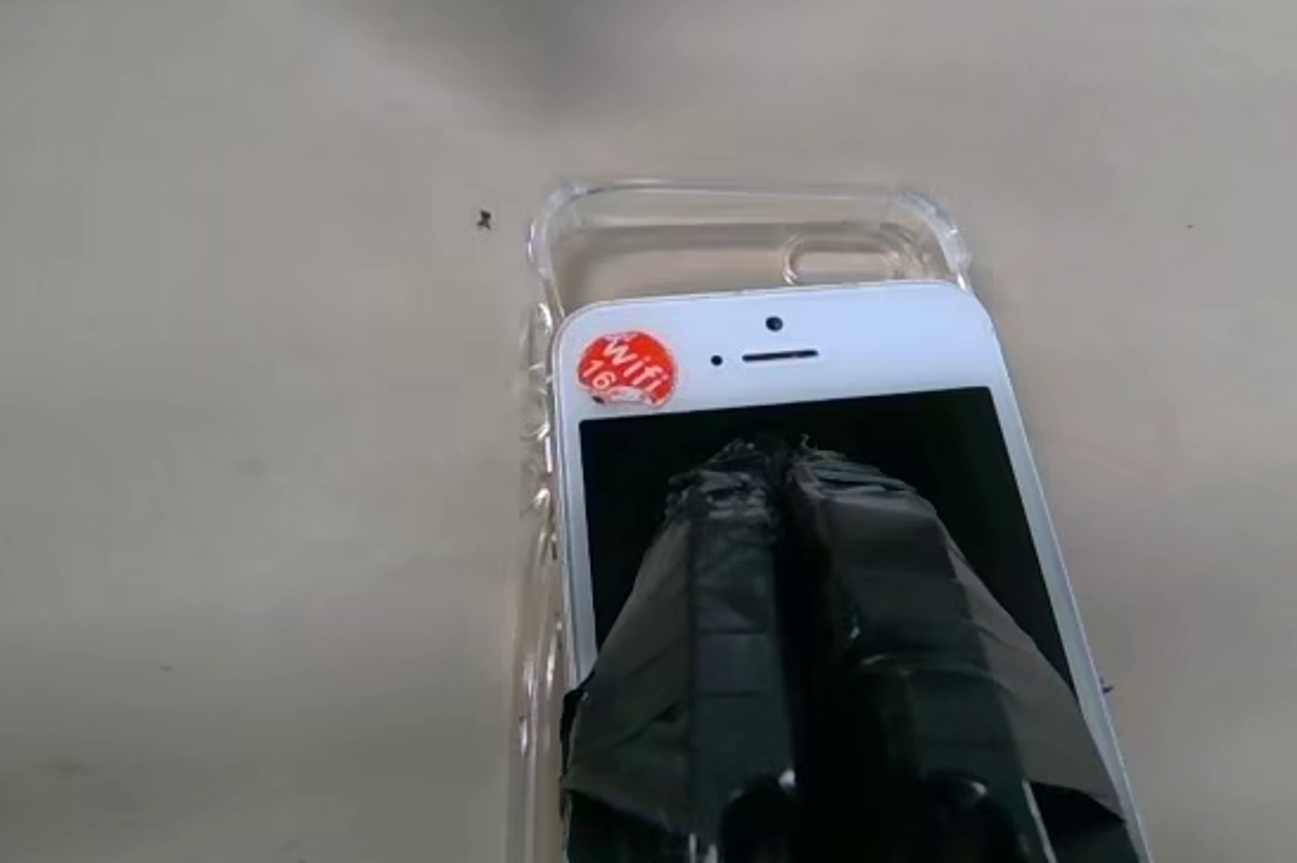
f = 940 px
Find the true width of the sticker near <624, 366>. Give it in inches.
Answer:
0.5 inches
